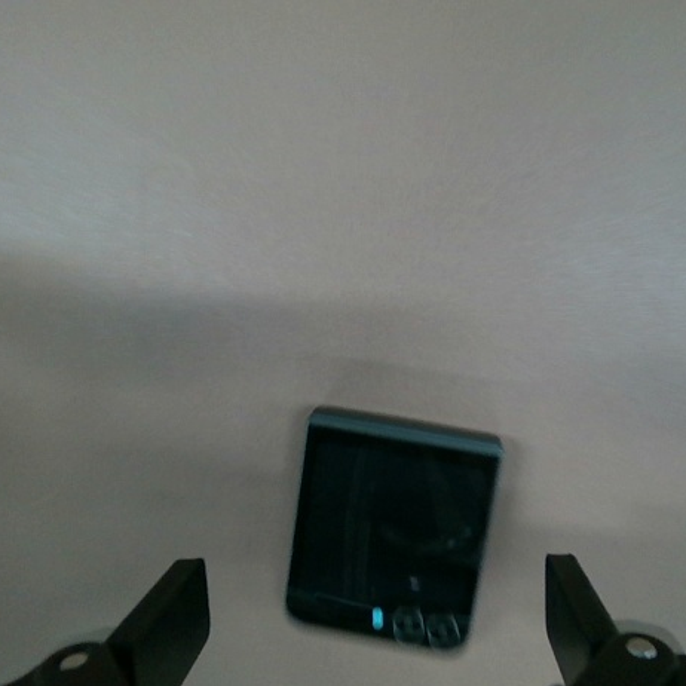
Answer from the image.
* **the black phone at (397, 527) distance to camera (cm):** 20.5
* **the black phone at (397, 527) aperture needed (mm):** 68
